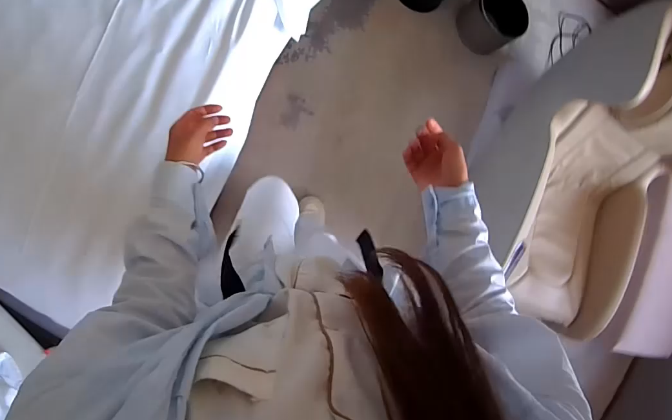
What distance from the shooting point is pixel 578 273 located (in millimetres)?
1220

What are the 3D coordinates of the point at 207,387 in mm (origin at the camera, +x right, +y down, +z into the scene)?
(-83, 130, 252)

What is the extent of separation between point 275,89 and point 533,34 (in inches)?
47.26

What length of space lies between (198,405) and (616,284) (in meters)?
1.522

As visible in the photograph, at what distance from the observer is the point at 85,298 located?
76.7cm

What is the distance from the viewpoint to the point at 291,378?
0.273 meters

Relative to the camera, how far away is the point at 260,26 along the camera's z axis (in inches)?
32.37

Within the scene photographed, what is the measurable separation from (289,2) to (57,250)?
0.813m

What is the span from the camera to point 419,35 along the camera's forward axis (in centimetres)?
141.7

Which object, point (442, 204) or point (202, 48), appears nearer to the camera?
point (442, 204)

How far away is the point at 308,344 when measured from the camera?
317 mm

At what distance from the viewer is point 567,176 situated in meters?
1.201

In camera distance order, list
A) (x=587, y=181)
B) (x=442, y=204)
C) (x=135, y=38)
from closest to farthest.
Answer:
1. (x=442, y=204)
2. (x=135, y=38)
3. (x=587, y=181)

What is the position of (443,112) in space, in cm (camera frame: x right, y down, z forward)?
(43.1, -36.3, 148.1)

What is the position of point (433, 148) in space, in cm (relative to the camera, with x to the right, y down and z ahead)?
(14.5, -8.4, 56.2)

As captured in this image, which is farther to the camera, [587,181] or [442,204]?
[587,181]

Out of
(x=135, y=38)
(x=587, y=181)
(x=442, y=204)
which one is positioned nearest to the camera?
(x=442, y=204)

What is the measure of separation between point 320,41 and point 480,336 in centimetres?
127.3

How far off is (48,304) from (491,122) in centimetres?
150.7

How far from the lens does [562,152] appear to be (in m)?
1.127

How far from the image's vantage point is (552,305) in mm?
1219

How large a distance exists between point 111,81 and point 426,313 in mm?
798
